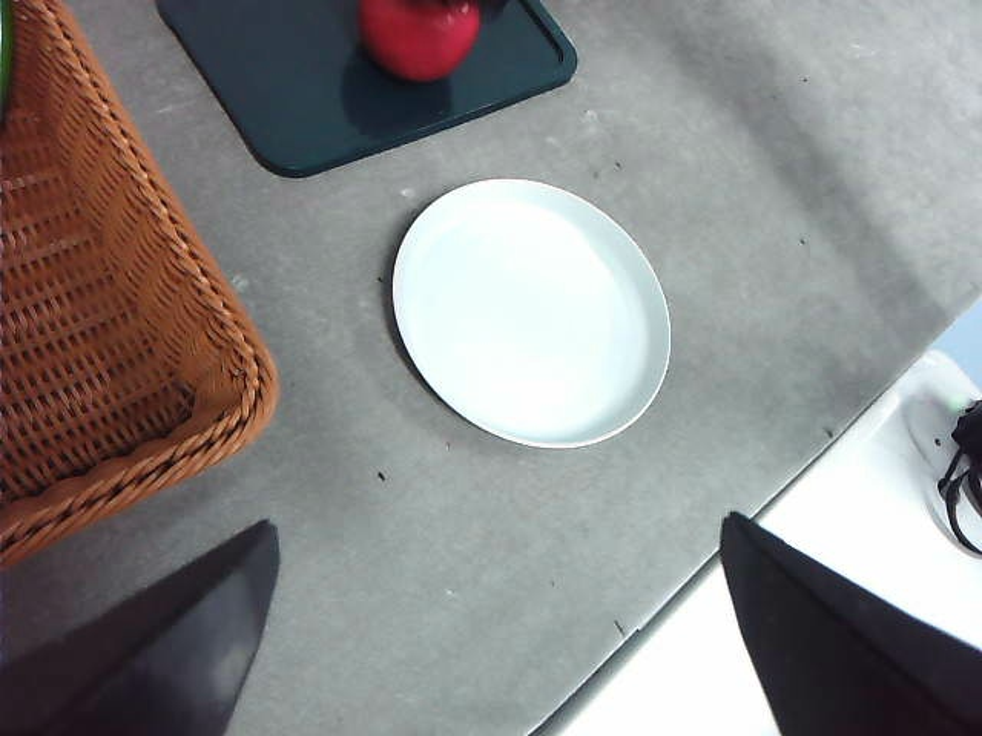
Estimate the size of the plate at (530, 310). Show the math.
True size ≈ 19.0 cm
Edges: (399, 247), (663, 379)
Size in pixels = sqrt((663 - 399)^2 + (379 - 247)^2) = 295 px
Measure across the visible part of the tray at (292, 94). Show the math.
True size ≈ 24.5 cm
Edges: (212, 88), (553, 88)
Size in pixels = 553 - 212 = 341 px
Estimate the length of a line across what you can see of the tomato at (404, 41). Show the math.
True size ≈ 7.6 cm
Edges: (362, 41), (476, 41)
Size in pixels = 476 - 362 = 114 px
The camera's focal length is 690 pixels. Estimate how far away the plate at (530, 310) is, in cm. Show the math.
Depth = focal length * true size / size in pixels = 690 * 19.0 / 295 = 44.4 cm
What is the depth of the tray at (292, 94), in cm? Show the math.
Depth = focal length * true size / size in pixels = 690 * 24.5 / 341 = 49.6 cm
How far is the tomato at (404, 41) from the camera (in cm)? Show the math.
Depth = focal length * true size / size in pixels = 690 * 7.6 / 114 = 46.0 cm
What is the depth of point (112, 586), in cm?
32.6
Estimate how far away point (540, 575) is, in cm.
39.5
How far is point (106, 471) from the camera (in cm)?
30.3
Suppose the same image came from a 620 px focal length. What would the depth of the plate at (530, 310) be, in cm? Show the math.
Depth = focal length * true size / size in pixels = 620 * 19.0 / 295 = 39.9 cm
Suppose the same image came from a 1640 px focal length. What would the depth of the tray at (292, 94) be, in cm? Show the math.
Depth = focal length * true size / size in pixels = 1640 * 24.5 / 341 = 117.8 cm
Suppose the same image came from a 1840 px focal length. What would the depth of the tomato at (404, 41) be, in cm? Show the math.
Depth = focal length * true size / size in pixels = 1840 * 7.6 / 114 = 122.7 cm
